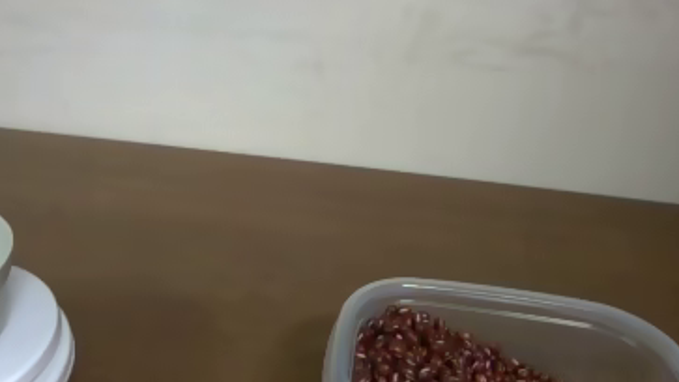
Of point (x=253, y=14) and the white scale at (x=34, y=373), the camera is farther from point (x=253, y=14).
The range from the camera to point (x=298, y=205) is 546 millimeters.
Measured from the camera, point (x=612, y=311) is 305 millimeters away.
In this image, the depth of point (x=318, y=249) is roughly 478 millimeters.
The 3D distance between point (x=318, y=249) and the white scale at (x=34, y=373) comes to 238 millimeters.
